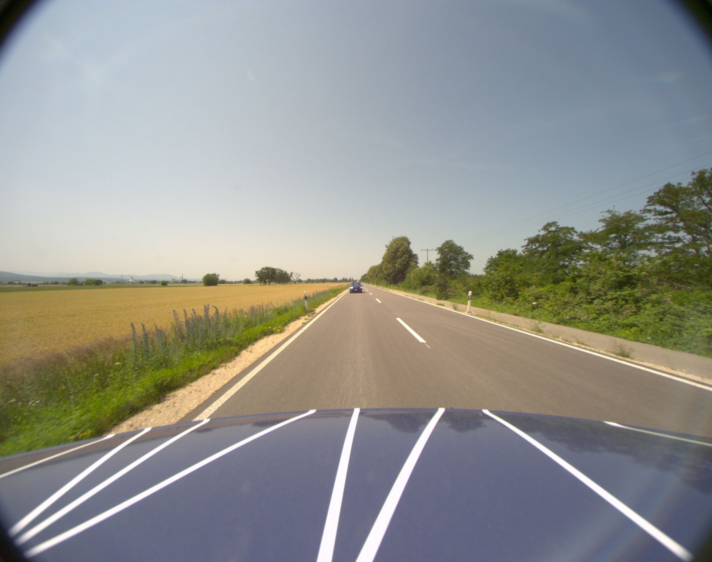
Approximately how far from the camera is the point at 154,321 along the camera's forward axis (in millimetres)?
14929

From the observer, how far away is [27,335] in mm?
11013

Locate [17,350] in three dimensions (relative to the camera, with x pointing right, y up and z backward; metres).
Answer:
(-11.97, -2.34, -8.80)

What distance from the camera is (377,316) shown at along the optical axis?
11697 millimetres

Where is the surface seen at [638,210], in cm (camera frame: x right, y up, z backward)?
(3261, 849, -2896)

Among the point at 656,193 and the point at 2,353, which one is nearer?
the point at 2,353

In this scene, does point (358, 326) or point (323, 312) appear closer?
point (358, 326)

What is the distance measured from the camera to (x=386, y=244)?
79.7 meters

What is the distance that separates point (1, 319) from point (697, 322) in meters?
33.9

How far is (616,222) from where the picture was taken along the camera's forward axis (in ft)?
112

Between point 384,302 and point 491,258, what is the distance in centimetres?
4714

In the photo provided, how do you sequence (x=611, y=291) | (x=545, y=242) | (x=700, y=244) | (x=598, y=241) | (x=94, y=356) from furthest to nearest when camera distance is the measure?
(x=545, y=242), (x=598, y=241), (x=700, y=244), (x=611, y=291), (x=94, y=356)

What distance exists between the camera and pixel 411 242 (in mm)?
79081

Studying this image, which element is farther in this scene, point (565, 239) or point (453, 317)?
point (565, 239)

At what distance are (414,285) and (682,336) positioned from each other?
3512 cm

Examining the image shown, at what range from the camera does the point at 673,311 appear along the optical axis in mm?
8003

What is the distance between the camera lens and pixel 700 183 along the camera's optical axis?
24513 mm

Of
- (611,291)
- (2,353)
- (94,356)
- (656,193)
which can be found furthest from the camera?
(656,193)

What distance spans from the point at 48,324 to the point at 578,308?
2755 cm

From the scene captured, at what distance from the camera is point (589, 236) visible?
121 ft

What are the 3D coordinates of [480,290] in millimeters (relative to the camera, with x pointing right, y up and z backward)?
(10754, -582, -21835)

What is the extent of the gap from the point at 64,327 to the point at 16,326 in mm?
3320

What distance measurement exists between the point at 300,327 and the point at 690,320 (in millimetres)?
13636
